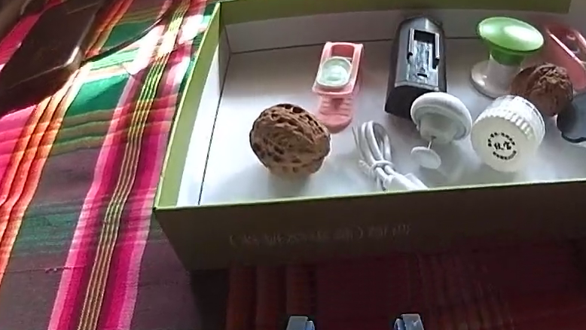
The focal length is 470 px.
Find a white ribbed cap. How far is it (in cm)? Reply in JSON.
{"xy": [507, 145], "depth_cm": 17.9}
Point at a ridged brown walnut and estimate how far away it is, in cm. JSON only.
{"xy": [290, 148], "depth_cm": 16.9}
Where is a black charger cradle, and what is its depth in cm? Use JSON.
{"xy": [416, 65], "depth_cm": 20.1}
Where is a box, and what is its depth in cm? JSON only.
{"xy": [428, 220], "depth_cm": 14.4}
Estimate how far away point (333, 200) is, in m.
0.134
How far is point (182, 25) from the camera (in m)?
0.285
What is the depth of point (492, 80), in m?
0.218
